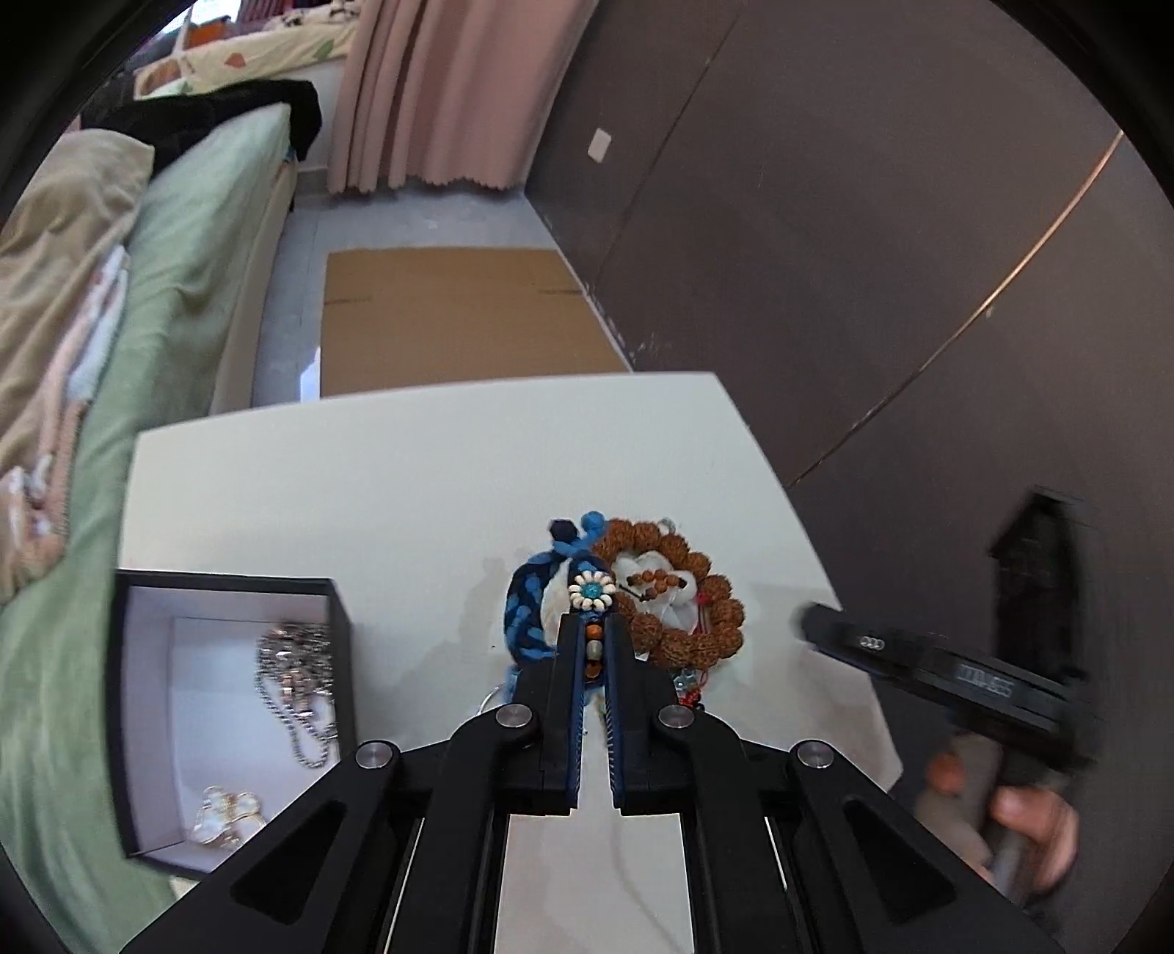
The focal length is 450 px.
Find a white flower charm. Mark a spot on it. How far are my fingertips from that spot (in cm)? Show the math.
Where the fingertips would meet: pixel (590, 628), depth ≈ 13.1 cm
White flower charm: pixel (593, 588), depth ≈ 14.0 cm
Ahead = object depth − fingertip depth = 14.0 − 13.1 = 0.9 cm
Right of the fingertips ≈ 0.1 cm
Down from the fingertips ≈ -1.1 cm
Straight-line distance = √(ahead² + right² + down²) = √(0.9² + 0.1² + (-1.1)²) = 1.4 cm
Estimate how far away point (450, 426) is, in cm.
25.7
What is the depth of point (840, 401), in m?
0.594
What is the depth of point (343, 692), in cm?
14.2
